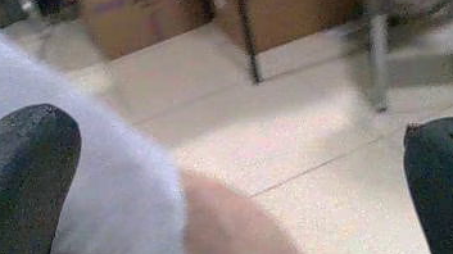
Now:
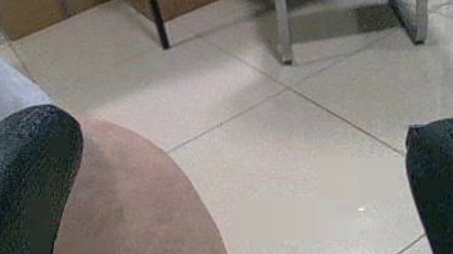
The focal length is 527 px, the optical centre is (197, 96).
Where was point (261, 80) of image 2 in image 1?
[353, 125]
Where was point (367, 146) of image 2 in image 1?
out of view
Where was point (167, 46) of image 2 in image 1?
[258, 80]
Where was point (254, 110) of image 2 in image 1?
[346, 159]
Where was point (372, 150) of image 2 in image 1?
out of view
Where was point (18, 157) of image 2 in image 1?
on the gripper
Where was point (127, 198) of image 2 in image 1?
out of view
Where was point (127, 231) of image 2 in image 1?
out of view
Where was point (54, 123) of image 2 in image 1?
on the gripper
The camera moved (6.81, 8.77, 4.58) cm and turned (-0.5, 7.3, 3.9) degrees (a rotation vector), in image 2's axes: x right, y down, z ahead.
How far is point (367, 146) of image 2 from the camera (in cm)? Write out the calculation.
Match in image 1: out of view, so can't triangulate
Depth by eye ≈ 109.2 cm
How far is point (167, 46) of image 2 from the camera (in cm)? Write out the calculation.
Match in image 1: (258, 80)
Lens distortion: small
With the camera's turn undone = (258, 80) rotated by (0.5, -7.3, -3.9) degrees = (189, 74)
Parallax in y = 74 − 46 = 28 px
Pixels from centre = 74 − 96 = -22 px
Depth = (focal length × move down − pixels from centre × move ahead) / parallax = (527 × 8.77 − (-22) × 4.58) / 28 = (4621.79 − (-100.76)) / 28 = 4722.55 / 28 = 168.7 cm
